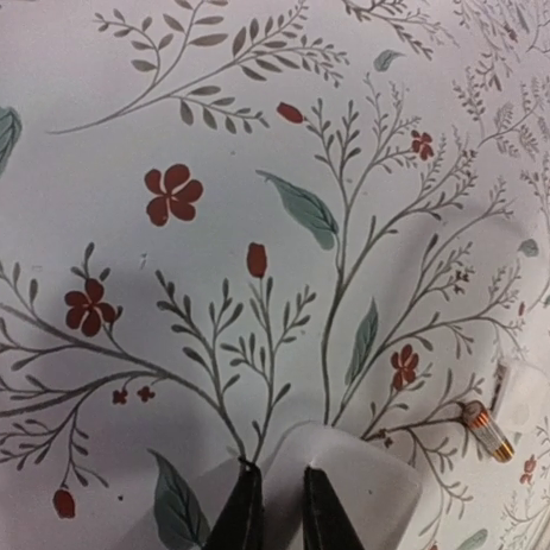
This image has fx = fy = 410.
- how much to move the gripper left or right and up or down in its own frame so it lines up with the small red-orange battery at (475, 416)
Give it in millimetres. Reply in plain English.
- In the gripper's own frame, pointing the fingers straight at the small red-orange battery at (475, 416) calls for a shift of 78 millimetres to the right and 25 millimetres down.
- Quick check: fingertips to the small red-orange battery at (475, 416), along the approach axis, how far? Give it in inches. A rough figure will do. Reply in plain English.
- The approach depth from the fingertips to the small red-orange battery at (475, 416) is about 2 inches.
